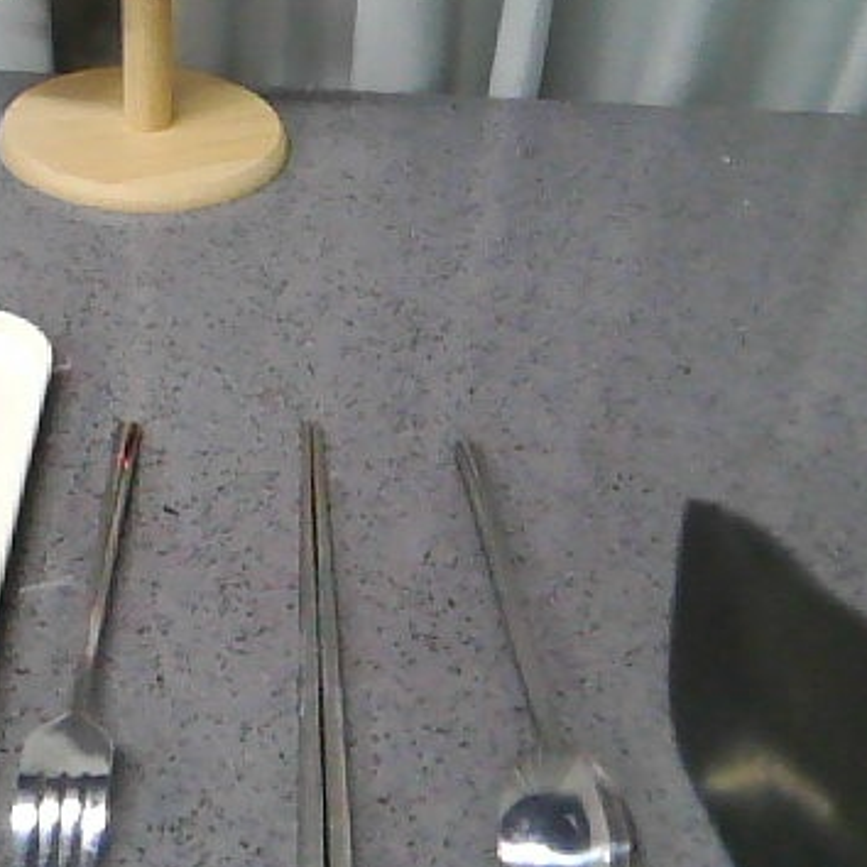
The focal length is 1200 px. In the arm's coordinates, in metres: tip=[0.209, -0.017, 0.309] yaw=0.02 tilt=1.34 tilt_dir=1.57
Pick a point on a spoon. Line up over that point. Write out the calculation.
Spoon: pixel (571, 851)
Spot straight below the gripper: below the picture
Offset right in the picture ~ 0.068 m
Offset up in the picture ~ 0.103 m
Picture right, in the arm's axes = (cos(yaw), sin(yaw)) = (cos(0.02), sin(0.02)) = (1.000, 0.020)
Picture up, in the arm's axes = (-sin(yaw), cos(yaw)) = (-0.020, 1.000)
Move = offset right * picture right + offset up * picture up = 0.068 * (1.000, 0.020) + 0.103 * (-0.020, 1.000) = (0.066, 0.104) m
Target = tip + move = (0.209, -0.017) + (0.066, 0.104) = (0.275, 0.087) m
Distance to move = sqrt(0.066**2 + 0.104**2) = 0.123 m
Lined up before the move (within 0.02 m)? 0.123 >= 0.02, so no
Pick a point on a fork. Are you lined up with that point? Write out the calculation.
Fork: pixel (60, 824)
Spot straight below the gripper: below the picture
Offset right in the picture ~ -0.063 m
Offset up in the picture ~ 0.104 m
Picture right, in the arm's axes = (cos(yaw), sin(yaw)) = (cos(0.02), sin(0.02)) = (1.000, 0.020)
Picture up, in the arm's axes = (-sin(yaw), cos(yaw)) = (-0.020, 1.000)
Move = offset right * picture right + offset up * picture up = -0.063 * (1.000, 0.020) + 0.104 * (-0.020, 1.000) = (-0.065, 0.103) m
Target = tip + move = (0.209, -0.017) + (-0.065, 0.103) = (0.144, 0.086) m
Distance to move = sqrt((-0.065)**2 + 0.103**2) = 0.122 m
Lined up (within 0.02 m)? 0.122 >= 0.02, so no
